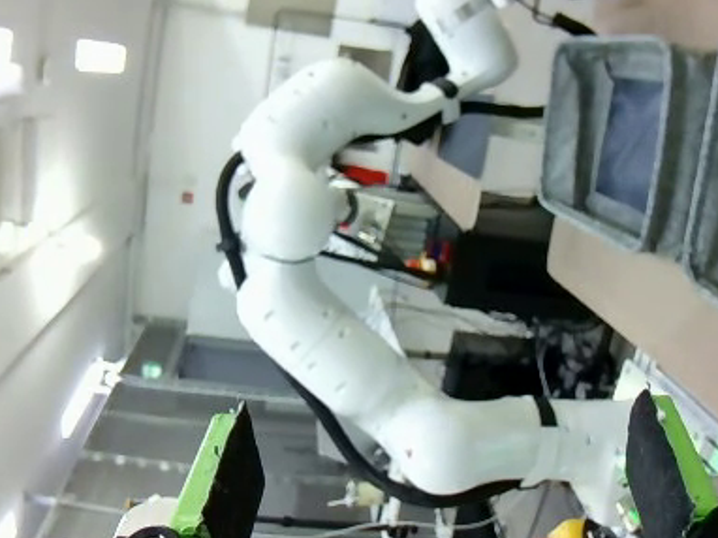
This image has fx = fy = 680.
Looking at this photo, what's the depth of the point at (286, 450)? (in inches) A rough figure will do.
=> 177 inches
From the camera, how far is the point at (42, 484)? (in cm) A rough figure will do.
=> 370 centimetres
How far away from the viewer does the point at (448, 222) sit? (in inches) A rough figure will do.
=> 85 inches
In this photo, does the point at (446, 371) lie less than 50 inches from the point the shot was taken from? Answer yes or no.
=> no
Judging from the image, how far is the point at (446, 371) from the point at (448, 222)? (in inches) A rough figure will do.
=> 41 inches
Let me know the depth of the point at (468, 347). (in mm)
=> 2979 millimetres
